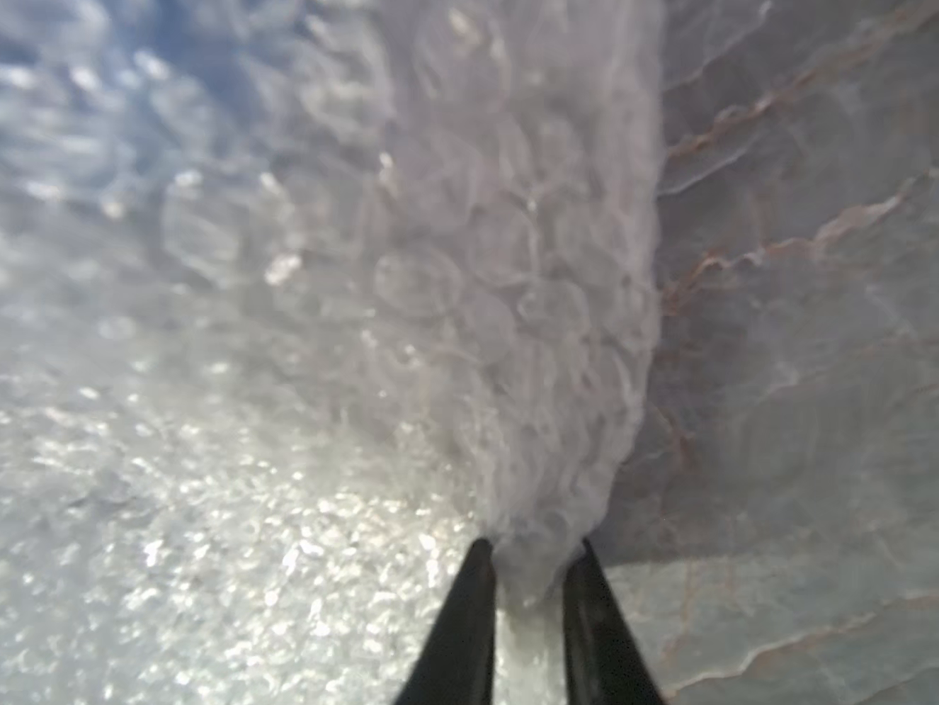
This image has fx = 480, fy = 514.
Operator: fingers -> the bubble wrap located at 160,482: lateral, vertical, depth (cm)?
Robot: Left 7.7 cm, up 1.1 cm, forward 1.0 cm
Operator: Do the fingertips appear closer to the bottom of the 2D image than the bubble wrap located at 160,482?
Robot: Yes
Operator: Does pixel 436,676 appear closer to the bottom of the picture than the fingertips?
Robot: Yes
